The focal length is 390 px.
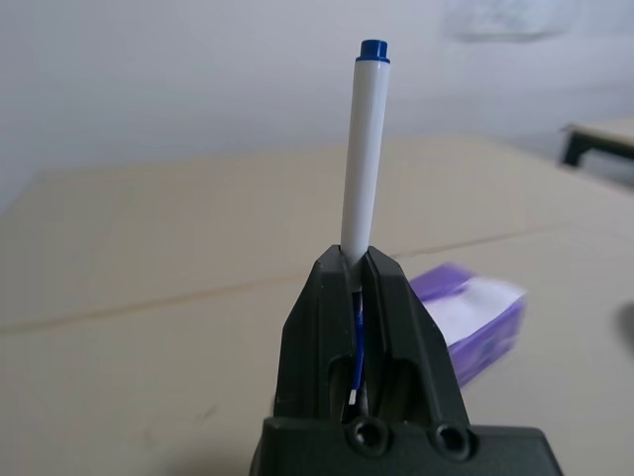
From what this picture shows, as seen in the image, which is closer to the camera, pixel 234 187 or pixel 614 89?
pixel 234 187

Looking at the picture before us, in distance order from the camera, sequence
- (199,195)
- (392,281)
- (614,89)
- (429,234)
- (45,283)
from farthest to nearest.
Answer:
(614,89) > (199,195) > (429,234) > (45,283) > (392,281)

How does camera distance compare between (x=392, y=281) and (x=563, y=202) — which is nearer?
(x=392, y=281)

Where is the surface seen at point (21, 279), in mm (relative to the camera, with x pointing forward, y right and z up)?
(483, -365, -47)

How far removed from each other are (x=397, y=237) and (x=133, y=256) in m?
0.367

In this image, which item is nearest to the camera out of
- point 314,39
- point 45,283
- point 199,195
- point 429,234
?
point 45,283

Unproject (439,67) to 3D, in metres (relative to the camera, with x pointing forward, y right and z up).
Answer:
(1.131, 0.356, 0.503)

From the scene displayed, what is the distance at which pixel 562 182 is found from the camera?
739mm

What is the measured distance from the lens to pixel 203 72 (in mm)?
905

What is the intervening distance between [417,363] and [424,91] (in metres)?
1.191

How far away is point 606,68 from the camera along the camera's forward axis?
4.495ft

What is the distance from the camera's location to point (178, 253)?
1.754 feet

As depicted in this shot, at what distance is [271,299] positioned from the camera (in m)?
0.448

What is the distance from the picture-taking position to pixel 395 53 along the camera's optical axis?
1063 mm

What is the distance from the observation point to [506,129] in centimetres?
131.8

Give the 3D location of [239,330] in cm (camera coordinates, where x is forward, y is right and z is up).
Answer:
(40.6, -8.0, -9.2)

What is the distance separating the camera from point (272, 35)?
929 mm

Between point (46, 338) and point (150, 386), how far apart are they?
140 millimetres

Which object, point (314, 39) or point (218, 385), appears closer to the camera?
point (218, 385)

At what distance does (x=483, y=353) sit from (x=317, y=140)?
0.837 metres

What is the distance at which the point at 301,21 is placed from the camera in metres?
0.942

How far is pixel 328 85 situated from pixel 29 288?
0.813 m

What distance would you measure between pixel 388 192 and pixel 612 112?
1.316 meters
